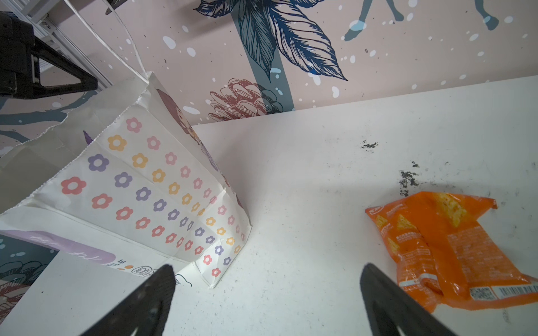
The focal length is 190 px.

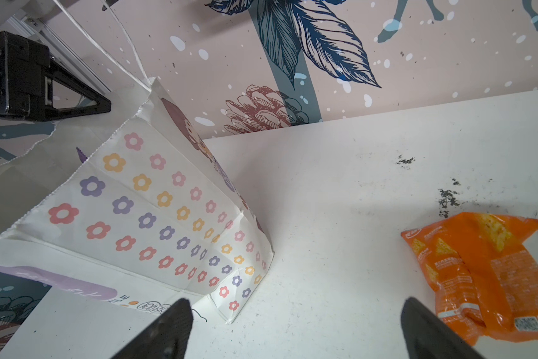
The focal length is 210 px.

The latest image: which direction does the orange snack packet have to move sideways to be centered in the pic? left
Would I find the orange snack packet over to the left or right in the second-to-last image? right
